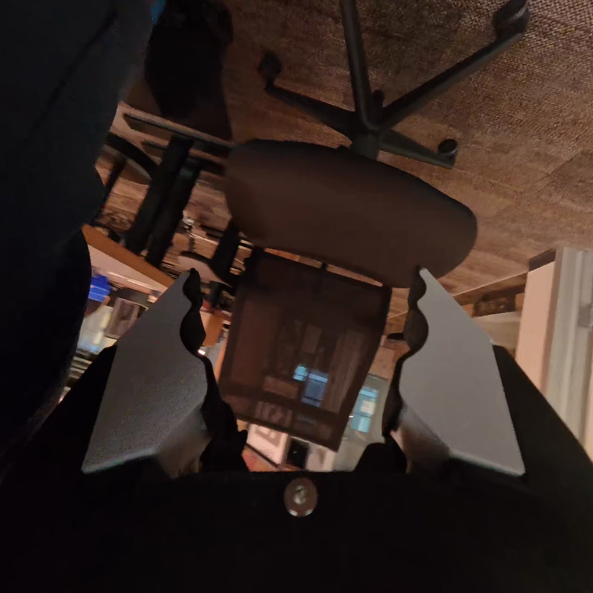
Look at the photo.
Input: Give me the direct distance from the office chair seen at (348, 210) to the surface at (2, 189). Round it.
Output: 45 cm.
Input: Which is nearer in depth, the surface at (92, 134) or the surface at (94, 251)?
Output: The surface at (92, 134).
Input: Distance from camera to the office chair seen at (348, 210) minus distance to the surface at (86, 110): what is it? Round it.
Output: 36 cm.
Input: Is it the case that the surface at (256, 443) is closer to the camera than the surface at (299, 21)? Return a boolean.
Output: False
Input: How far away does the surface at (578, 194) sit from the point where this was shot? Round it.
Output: 100 cm.
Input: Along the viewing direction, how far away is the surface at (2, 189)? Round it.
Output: 13 cm.
